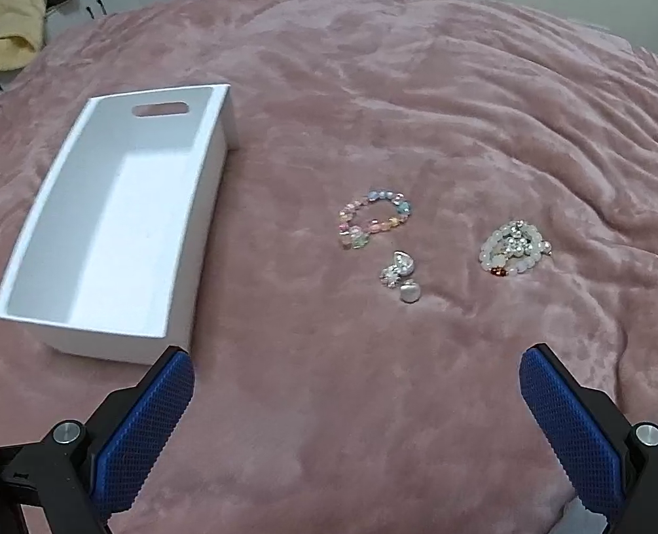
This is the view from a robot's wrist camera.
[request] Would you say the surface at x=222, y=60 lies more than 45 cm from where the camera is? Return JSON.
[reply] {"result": true}
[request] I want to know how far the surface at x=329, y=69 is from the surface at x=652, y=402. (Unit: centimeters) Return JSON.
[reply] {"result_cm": 60}
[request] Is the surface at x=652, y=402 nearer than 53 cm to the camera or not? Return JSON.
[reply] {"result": true}
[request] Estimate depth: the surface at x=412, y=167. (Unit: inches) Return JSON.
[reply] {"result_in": 17}
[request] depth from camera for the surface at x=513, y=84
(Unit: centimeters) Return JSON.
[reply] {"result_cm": 48}
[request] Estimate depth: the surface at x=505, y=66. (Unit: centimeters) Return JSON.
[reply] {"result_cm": 51}
